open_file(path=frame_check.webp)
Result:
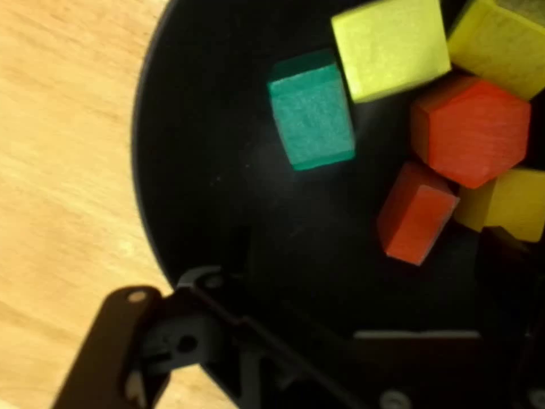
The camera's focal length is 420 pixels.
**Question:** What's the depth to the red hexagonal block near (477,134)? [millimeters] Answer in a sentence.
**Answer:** The depth of the red hexagonal block near (477,134) is 142 mm.

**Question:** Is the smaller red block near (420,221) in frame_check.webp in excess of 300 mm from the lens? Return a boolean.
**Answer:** false

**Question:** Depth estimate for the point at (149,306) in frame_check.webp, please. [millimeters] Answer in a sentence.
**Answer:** The estimated depth of the point at (149,306) in frame_check.webp from the camera is 104 mm.

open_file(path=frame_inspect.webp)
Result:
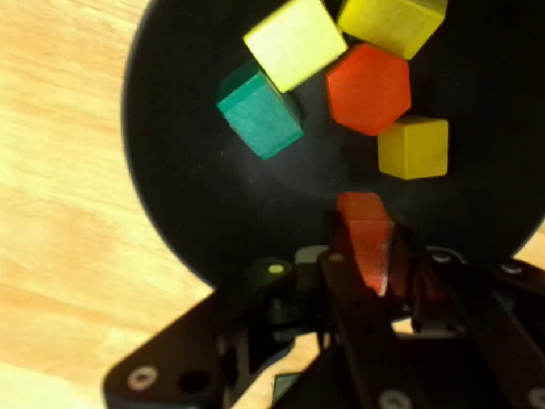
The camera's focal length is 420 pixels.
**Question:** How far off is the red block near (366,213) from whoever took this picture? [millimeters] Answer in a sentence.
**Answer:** The depth of the red block near (366,213) is 160 mm.

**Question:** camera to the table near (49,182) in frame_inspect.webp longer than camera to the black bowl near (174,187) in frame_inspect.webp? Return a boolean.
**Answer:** true

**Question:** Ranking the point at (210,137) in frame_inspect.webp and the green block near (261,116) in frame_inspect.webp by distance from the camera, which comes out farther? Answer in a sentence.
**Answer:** Between the point at (210,137) in frame_inspect.webp and the green block near (261,116) in frame_inspect.webp, the greater distance from the camera belongs to the point at (210,137) in frame_inspect.webp.

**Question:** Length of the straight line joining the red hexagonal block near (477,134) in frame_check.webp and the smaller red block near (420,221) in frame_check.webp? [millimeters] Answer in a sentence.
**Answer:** The distance from the red hexagonal block near (477,134) in frame_check.webp to the smaller red block near (420,221) in frame_check.webp is 39 mm.

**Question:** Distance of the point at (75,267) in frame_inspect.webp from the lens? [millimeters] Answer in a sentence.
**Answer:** Measured from the camera, the point at (75,267) in frame_inspect.webp is 273 mm away.

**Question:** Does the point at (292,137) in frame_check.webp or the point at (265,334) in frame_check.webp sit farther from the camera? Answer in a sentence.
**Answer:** Between the point at (292,137) in frame_check.webp and the point at (265,334) in frame_check.webp, the more distant from the lens is the point at (292,137) in frame_check.webp.

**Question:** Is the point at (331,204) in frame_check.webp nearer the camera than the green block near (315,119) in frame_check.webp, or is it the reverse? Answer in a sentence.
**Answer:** In the comparison between the point at (331,204) in frame_check.webp and the green block near (315,119) in frame_check.webp, the closer to the camera is the green block near (315,119) in frame_check.webp.

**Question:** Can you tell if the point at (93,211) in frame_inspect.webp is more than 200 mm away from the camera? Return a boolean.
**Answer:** true

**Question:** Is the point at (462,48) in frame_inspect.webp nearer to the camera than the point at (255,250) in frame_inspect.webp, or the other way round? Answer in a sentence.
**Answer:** Looking at the point at (255,250) in frame_inspect.webp and the point at (462,48) in frame_inspect.webp, the camera sits closer to the point at (462,48) in frame_inspect.webp.

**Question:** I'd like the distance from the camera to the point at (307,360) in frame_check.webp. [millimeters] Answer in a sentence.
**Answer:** From the lens, the point at (307,360) in frame_check.webp is about 79 mm away.

